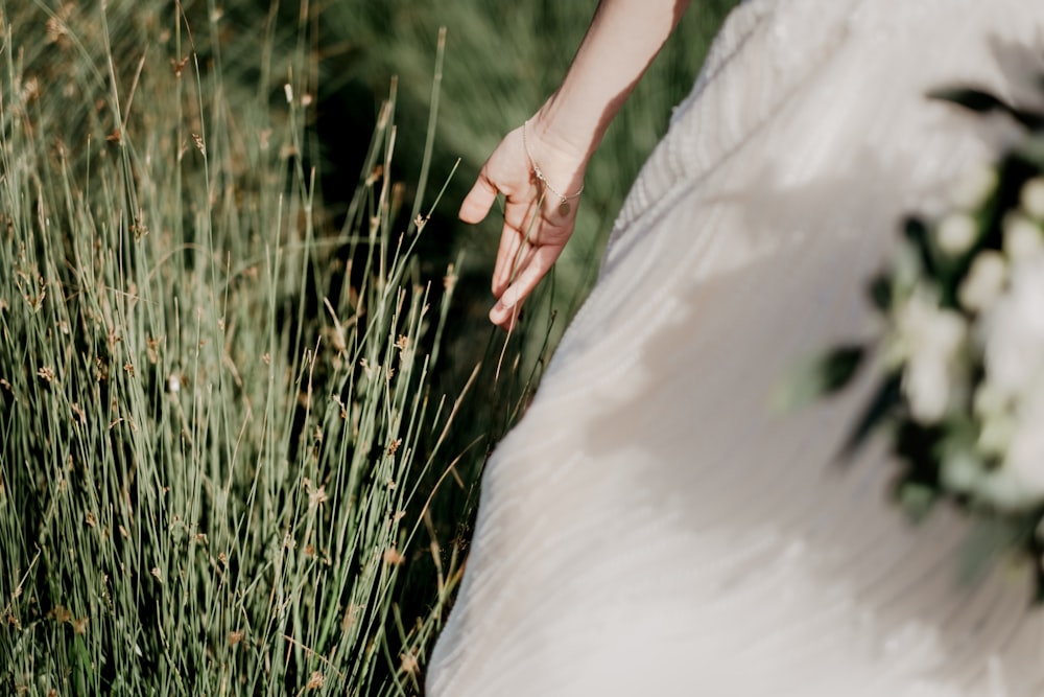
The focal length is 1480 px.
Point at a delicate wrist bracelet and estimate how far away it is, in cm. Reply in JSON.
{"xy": [544, 179], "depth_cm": 106.2}
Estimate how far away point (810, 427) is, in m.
0.81
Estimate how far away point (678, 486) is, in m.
0.84
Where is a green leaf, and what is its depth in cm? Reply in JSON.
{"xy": [817, 377], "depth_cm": 80.6}
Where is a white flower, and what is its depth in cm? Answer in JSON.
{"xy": [930, 355], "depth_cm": 76.6}
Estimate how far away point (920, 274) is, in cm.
77.3
